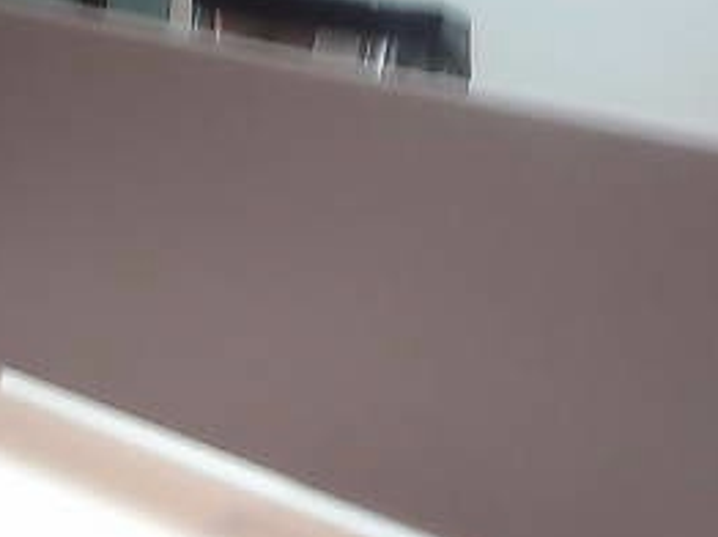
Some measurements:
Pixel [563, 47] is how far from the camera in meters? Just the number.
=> 2.48
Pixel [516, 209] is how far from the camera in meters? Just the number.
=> 0.82
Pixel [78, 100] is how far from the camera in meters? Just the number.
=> 0.98
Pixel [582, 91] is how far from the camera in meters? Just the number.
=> 2.53
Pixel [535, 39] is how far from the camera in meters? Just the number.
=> 2.47
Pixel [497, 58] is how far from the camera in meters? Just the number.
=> 2.46
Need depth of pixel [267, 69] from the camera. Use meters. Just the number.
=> 0.89
